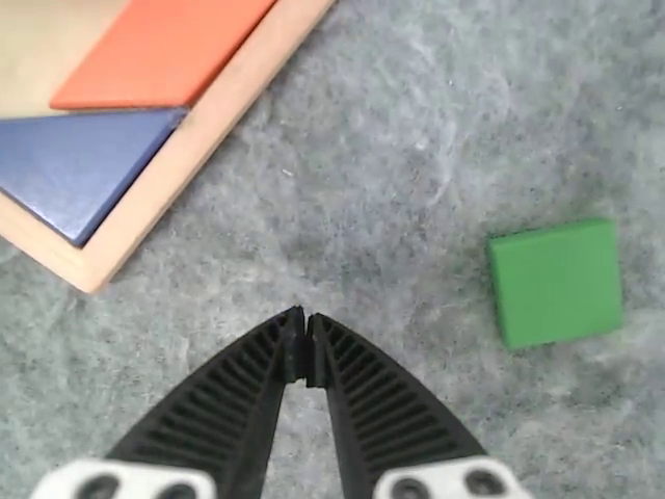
**For a 3 in opening, is the green square narrow enough?**
Yes

**What's the distance to the green square from the camera position? Answer in inches.**
Approximately 5.7 in

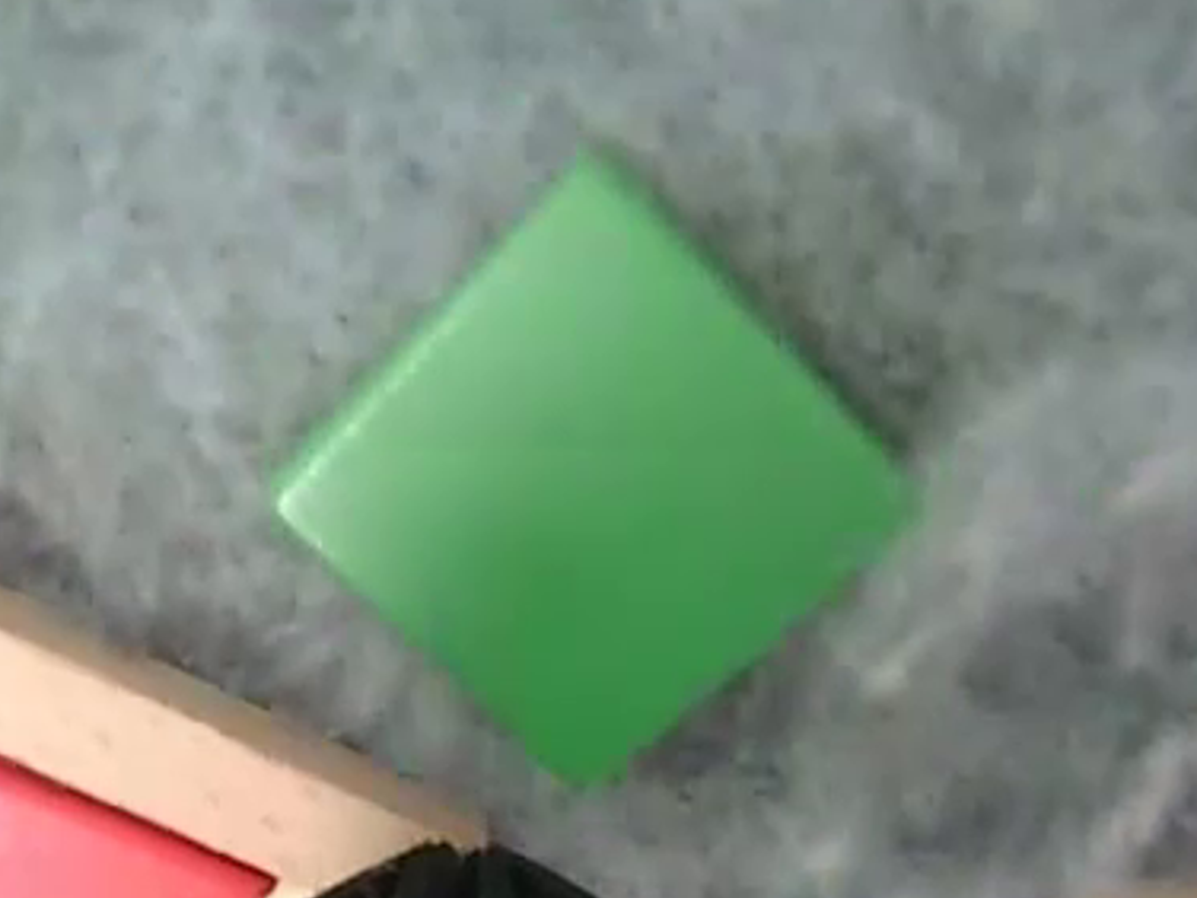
**What's the distance to the green square from the camera position? Answer in inches.**
Approximately 4.2 in

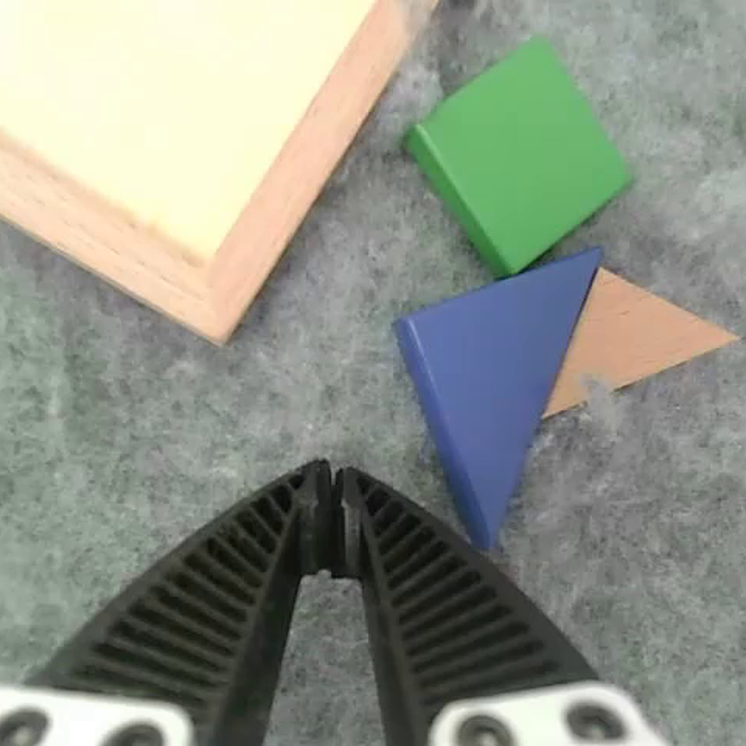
**What's the distance to the green square from the camera position? Answer in inches.**
Approximately 5.6 in

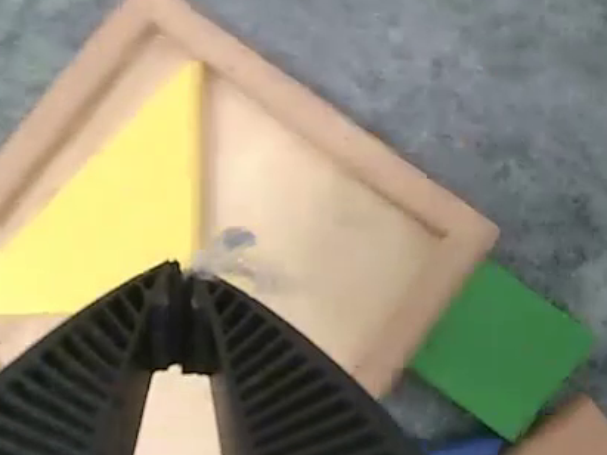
**What's the distance to the green square from the camera position? Answer in inches.**
Approximately 7.0 in

